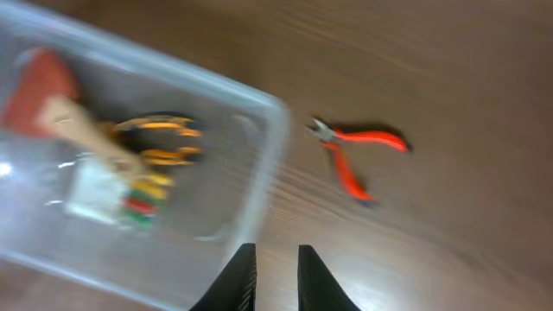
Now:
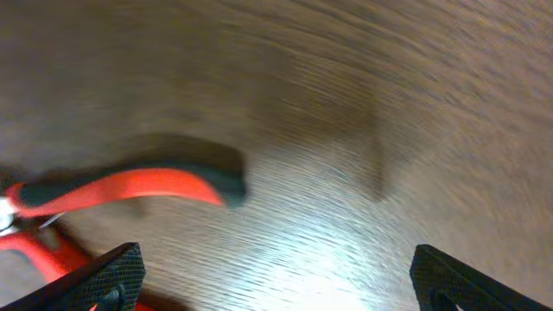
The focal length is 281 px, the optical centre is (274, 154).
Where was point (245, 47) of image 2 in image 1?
[409, 84]
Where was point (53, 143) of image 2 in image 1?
[341, 113]
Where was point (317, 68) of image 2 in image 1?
[433, 91]
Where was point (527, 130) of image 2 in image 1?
[511, 115]
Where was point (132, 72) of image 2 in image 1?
[372, 90]
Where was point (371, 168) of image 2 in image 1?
[452, 127]
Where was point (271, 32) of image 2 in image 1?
[418, 79]
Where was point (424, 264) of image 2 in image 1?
on the gripper
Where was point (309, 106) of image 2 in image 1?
[430, 104]
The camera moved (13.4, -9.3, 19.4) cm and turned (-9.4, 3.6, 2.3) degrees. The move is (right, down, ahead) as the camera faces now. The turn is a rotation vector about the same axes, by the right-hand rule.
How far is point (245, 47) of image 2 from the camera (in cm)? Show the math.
In image 1: (409, 84)
Lens distortion: small
Without the rotation = (409, 84) rotated by (9.4, -3.6, -2.3) degrees = (391, 30)
Disparity in x = 391 - 245 = 146 px
Pixels from centre = 391 - 274 = 117 px
Depth = (focal length · move right - pixels from centre · move ahead) / disparity = (281 · 13.4 - 117 · 19.4) / 146 = (3765.4 - 2269.8) / 146 = 1495.6 / 146 = 10.2 cm
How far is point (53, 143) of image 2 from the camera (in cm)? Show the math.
In image 1: (341, 113)
Lens distortion: small
Without the rotation = (341, 113) rotated by (9.4, -3.6, -2.3) degrees = (322, 63)
Disparity in x = 322 - 53 = 269 px
Pixels from centre = 322 - 274 = 48 px
Depth = (focal length · move right - pixels from centre · move ahead) / disparity = (281 · 13.4 - 48 · 19.4) / 269 = (3765.4 - 931.2) / 269 = 2834.2 / 269 = 10.5 cm
